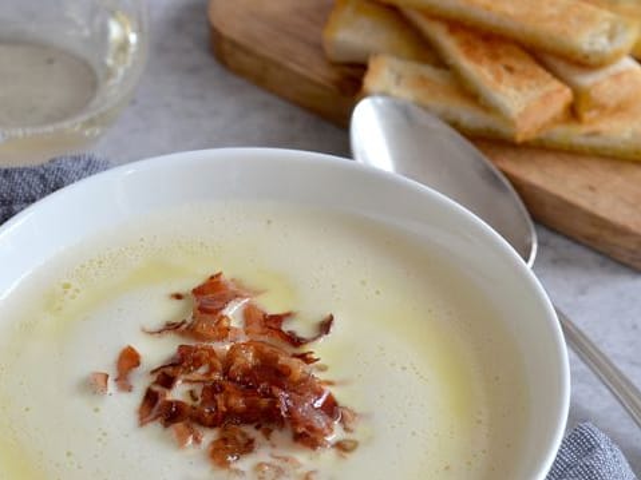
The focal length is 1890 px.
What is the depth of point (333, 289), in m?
0.430
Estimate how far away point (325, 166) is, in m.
0.446
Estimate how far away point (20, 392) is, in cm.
40.8
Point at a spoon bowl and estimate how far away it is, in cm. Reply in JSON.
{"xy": [440, 165], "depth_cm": 51.8}
